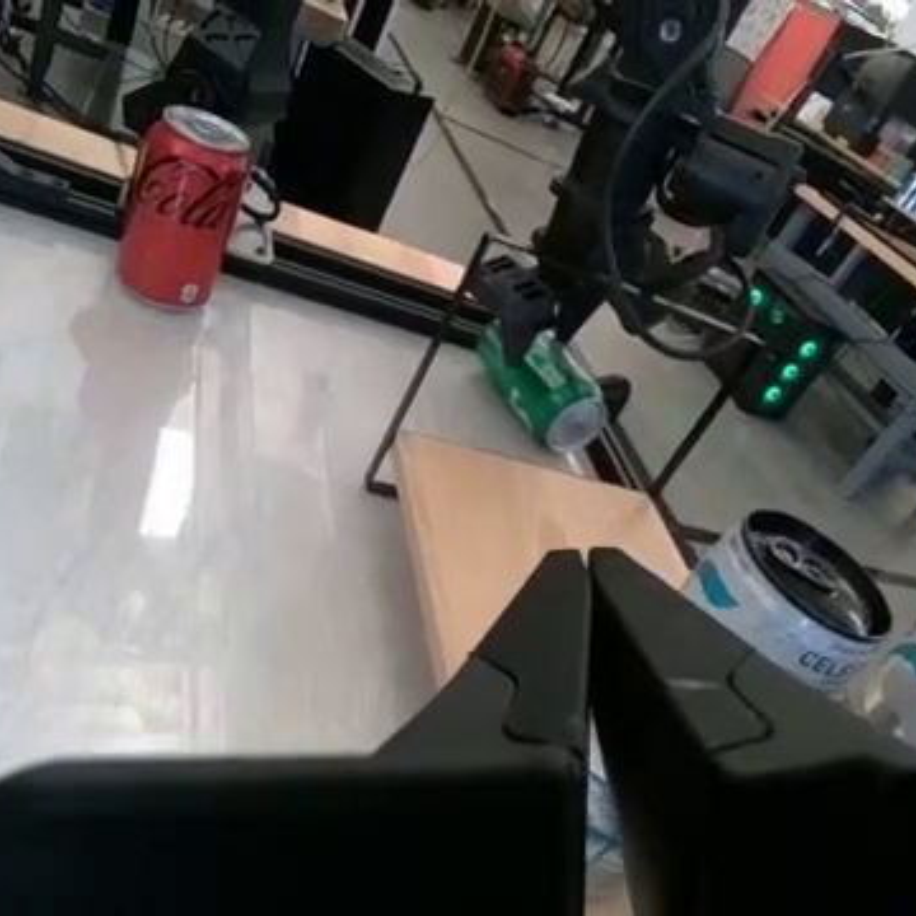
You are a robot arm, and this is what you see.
> Does a 15 centimeters opening suffice to grasp the red can at (192,166) across its width?
A. Yes
B. No
A
> Straight-line distance, the green can at (543,385) to the red can at (192,166)?
A. 317 centimeters
B. 144 centimeters
C. 30 centimeters
D. 65 centimeters
C
> Which is further into the scene, the green can at (543,385) or the red can at (192,166)?
A. the red can
B. the green can
B
> If you measured the red can at (192,166) with a tape, what would you get along its longest side?
A. 14 centimeters
B. 23 centimeters
A
